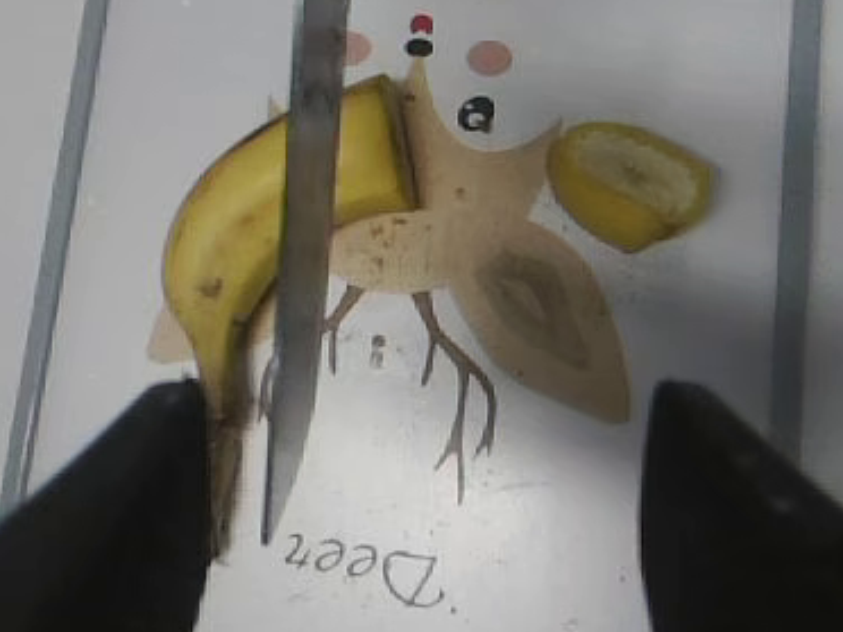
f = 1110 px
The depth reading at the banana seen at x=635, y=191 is 294 mm.
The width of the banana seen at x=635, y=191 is 42 mm.
